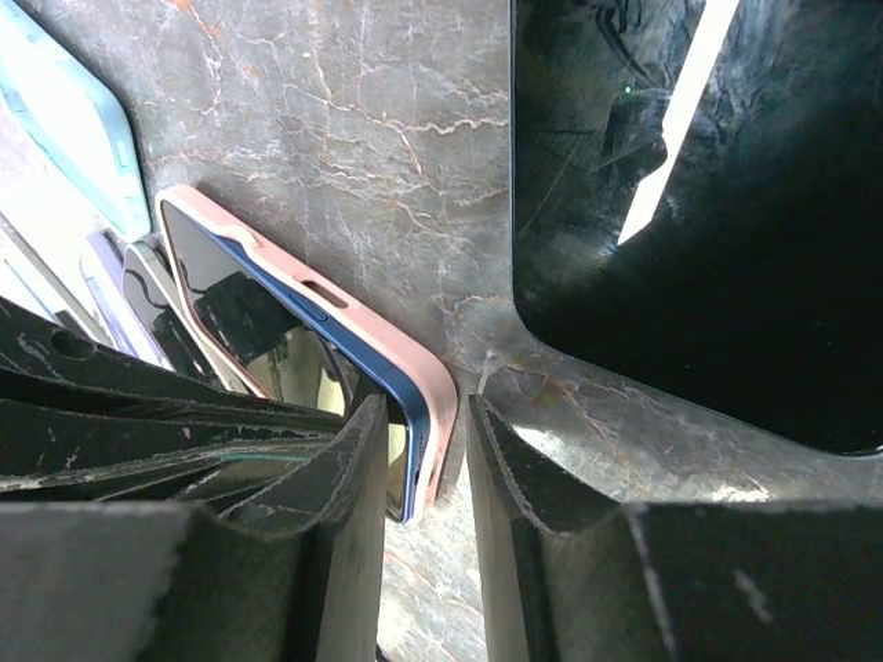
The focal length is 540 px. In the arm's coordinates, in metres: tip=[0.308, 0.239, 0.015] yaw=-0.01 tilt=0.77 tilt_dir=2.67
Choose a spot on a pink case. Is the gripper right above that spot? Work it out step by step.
Pink case: pixel (388, 341)
Spot straight below the gripper: (431, 407)
Gap right in the picture ≈ -0.020 m
Gap up in the picture ≈ 0.011 m
Picture right, in the arm's axes = (cos(yaw), sin(yaw)) = (cos(-0.01), sin(-0.01)) = (1.000, -0.010)
Picture up, in the arm's axes = (-sin(yaw), cos(yaw)) = (0.010, 1.000)
Move = gap right × picture right + gap up × picture up = -0.020 × (1.000, -0.010) + 0.011 × (0.010, 1.000) = (-0.020, 0.011) m
Goal = tip + move = (0.308, 0.239) + (-0.020, 0.011) = (0.288, 0.250) m
Distance to move = √((-0.020)² + 0.011²) = 0.023 m
Lined up (within 0.02 m)? 0.023 ≥ 0.02, so no
